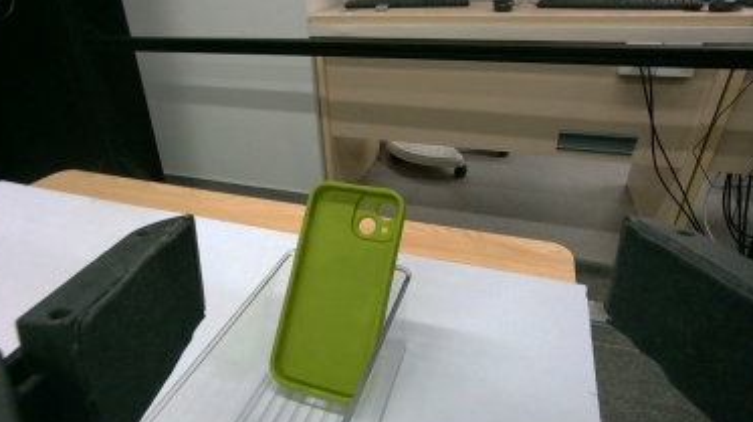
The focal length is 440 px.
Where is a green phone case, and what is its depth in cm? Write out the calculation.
Pixel: (338, 297)
Endpoints: (314, 392), (363, 186)
Size in pixels = √((363 - 314)² + (392 - 186)²) = 212 px
True size ≈ 15.1 cm
Distance from the camera = focal length × true size / size in pixels = 440 × 15.1 / 212 = 31.3 cm
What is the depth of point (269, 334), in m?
0.348
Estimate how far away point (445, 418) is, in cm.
29.0
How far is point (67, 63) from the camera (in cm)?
142.1
